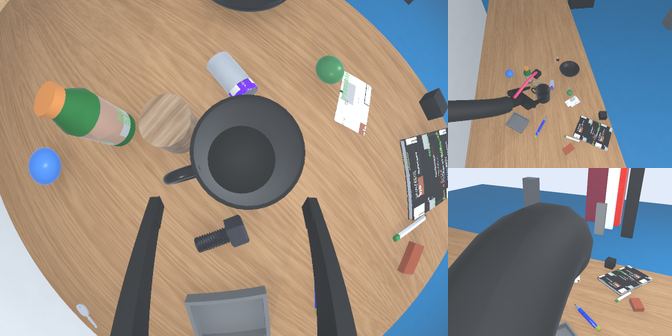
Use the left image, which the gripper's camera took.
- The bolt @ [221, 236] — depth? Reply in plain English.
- The distance from the camera to the bolt @ [221, 236] is 217 mm.
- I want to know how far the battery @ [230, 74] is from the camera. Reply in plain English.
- In camera coordinates, the battery @ [230, 74] has a depth of 212 mm.
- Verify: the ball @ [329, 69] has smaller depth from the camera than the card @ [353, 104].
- yes
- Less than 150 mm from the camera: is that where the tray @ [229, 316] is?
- no
